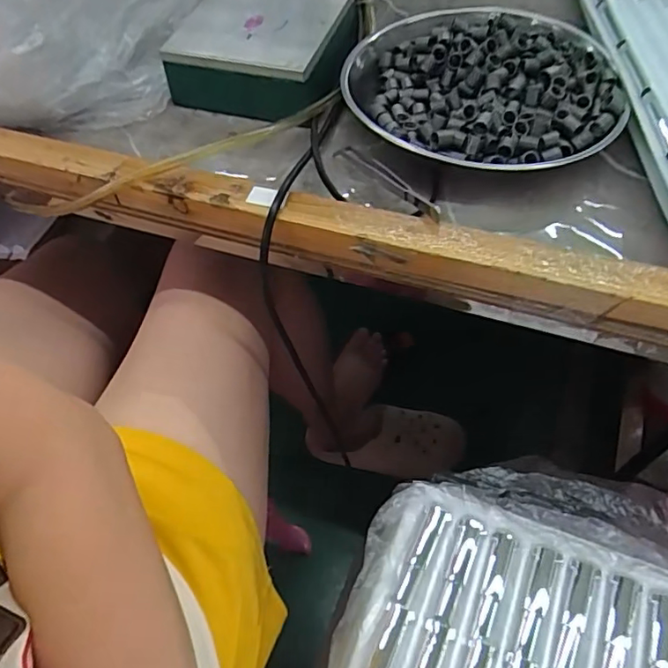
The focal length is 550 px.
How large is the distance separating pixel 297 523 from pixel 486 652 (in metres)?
0.553

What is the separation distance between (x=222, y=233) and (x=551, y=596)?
0.363 m

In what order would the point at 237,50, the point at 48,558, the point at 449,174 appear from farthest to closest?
1. the point at 237,50
2. the point at 449,174
3. the point at 48,558

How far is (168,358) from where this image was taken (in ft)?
1.412

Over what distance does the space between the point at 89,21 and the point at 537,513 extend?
1.729ft

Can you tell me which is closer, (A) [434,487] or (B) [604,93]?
(B) [604,93]

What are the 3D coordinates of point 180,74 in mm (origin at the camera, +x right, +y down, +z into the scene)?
(-125, -210, 451)

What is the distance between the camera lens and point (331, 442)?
936 mm

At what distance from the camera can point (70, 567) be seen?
0.793ft

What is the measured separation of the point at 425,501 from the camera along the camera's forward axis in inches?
17.70

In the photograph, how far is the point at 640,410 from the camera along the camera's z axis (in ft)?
2.113

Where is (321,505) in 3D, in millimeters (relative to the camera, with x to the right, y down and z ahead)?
(-22, 291, 929)

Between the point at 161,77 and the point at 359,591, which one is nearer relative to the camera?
the point at 359,591

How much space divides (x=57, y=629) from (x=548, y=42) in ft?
1.590

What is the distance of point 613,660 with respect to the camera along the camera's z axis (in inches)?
15.30

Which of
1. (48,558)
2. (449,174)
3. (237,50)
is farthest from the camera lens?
(237,50)

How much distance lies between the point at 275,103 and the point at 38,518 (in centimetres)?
34.5

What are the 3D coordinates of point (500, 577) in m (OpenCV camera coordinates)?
(0.128, 0.188, 0.422)

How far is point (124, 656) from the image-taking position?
24.6cm

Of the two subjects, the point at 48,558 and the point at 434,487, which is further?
the point at 434,487

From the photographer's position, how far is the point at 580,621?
1.317 ft

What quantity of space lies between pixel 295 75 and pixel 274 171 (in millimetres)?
72

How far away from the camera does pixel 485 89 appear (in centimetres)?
40.6
